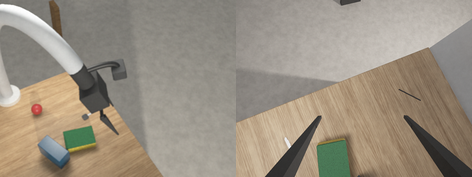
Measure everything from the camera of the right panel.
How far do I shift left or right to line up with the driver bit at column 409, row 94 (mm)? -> Right 158 mm
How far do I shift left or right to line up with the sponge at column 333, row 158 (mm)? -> Left 57 mm
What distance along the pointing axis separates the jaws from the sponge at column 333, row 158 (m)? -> 0.081 m
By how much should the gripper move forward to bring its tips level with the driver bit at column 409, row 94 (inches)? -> 8.6 in
